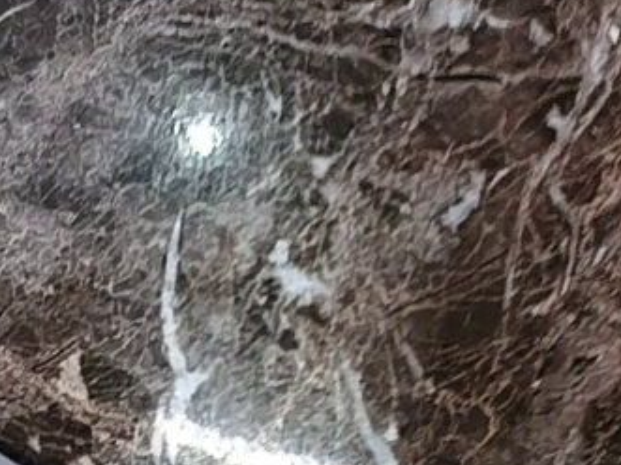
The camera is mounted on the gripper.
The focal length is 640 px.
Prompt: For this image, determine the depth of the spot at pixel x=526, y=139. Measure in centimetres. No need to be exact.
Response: Approx. 15 cm.

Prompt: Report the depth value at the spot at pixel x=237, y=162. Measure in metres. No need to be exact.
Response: Approx. 0.17 m.

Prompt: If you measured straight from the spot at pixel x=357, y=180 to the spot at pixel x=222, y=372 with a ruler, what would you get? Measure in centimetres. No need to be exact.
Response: Approx. 6 cm.

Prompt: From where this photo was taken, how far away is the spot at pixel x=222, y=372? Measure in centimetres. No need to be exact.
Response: Approx. 17 cm.

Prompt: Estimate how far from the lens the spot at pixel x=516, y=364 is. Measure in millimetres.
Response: Approx. 148 mm.

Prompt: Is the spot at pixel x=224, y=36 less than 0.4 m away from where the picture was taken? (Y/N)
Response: Y.

